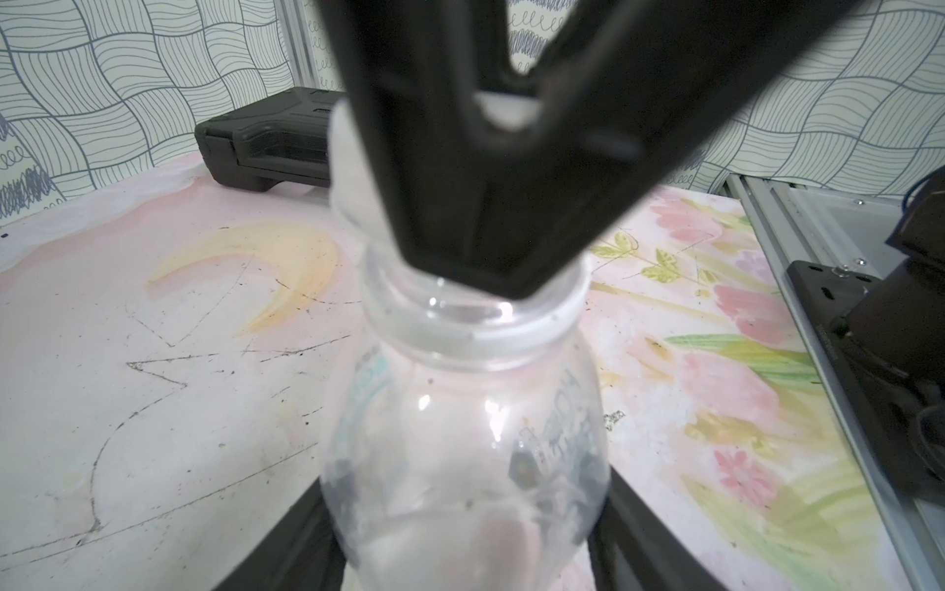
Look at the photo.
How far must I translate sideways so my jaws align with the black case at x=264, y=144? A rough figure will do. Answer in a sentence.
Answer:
Measured left/right from the fingertips, the black case at x=264, y=144 sits 22 cm to the left.
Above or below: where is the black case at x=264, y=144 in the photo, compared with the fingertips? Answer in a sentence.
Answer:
The black case at x=264, y=144 appears above the fingertips in the photo.
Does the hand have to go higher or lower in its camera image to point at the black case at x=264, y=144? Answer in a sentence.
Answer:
For pointing at the black case at x=264, y=144, the required shift in the wrist image is up.
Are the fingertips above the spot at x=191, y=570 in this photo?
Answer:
Yes.
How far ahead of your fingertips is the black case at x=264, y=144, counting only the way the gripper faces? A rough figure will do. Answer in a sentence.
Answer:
The gripper's remaining advance to be level with the black case at x=264, y=144 is 33 cm.
